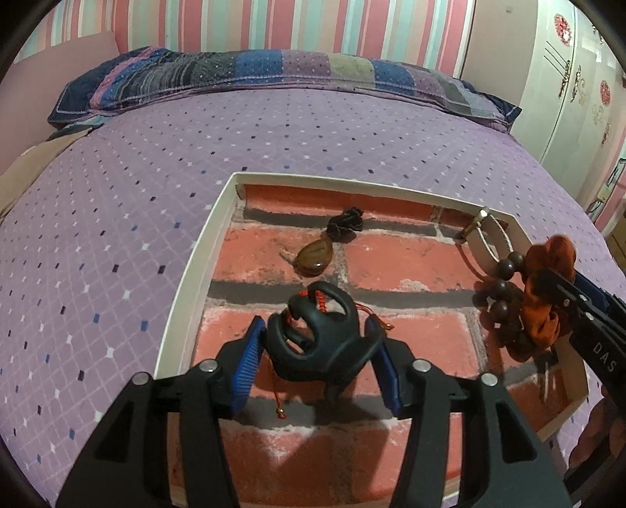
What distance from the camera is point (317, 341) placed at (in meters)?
0.088

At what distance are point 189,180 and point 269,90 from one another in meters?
0.588

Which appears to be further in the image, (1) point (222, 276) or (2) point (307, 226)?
(2) point (307, 226)

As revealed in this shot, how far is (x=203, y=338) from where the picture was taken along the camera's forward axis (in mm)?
137

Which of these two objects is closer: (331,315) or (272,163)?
(331,315)

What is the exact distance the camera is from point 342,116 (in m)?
0.459

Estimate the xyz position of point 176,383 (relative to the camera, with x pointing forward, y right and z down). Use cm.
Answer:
(6.5, -4.7, 4.4)

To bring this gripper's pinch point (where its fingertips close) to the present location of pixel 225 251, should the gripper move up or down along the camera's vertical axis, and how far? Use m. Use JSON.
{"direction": "up", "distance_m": 0.039}

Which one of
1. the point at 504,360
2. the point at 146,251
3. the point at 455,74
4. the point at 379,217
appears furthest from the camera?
the point at 455,74

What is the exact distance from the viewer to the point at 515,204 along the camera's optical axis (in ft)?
1.028

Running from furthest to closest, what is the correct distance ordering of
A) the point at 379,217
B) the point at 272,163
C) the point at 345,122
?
1. the point at 345,122
2. the point at 272,163
3. the point at 379,217

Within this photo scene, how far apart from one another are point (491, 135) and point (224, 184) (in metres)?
1.007

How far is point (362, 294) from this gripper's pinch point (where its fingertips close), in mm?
55

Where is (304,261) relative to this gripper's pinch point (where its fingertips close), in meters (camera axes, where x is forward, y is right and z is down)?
(0.048, -0.006, -0.031)

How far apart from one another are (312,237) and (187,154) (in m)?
0.252

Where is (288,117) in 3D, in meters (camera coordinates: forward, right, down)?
(0.432, -0.052, -0.286)

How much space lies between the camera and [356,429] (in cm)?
11.0

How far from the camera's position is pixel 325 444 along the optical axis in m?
0.103

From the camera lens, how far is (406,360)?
0.077 metres

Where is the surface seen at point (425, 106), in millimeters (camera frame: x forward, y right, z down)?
(737, 441, -590)

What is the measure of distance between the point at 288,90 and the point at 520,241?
0.736 metres

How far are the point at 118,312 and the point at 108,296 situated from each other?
2.3 centimetres

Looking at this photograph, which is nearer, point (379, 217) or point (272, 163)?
point (379, 217)

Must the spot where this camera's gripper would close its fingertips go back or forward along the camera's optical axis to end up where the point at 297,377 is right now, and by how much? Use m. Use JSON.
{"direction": "back", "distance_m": 0.038}

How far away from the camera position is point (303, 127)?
1.255ft

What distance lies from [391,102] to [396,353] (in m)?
0.834

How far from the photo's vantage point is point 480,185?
1.088 ft
